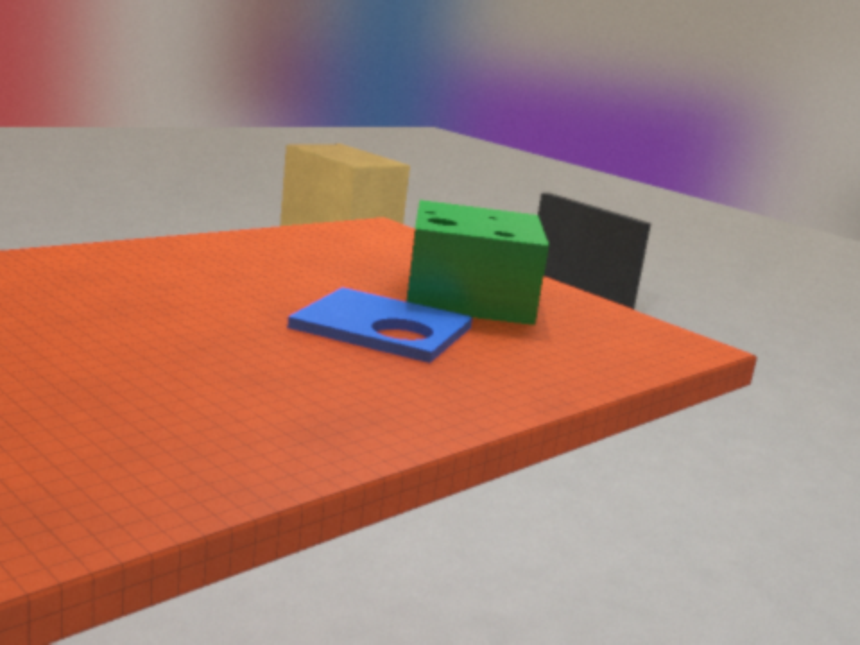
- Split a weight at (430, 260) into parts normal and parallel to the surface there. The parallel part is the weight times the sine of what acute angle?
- 90 deg.
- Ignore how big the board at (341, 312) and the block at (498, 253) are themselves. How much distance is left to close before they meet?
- 9 mm.
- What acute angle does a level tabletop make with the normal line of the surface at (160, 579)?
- 0 deg.
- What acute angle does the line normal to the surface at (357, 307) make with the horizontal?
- 90 deg.
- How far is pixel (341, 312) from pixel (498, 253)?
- 147 mm.
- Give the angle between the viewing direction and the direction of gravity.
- 71 deg.
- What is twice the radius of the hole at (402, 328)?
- 50 mm.
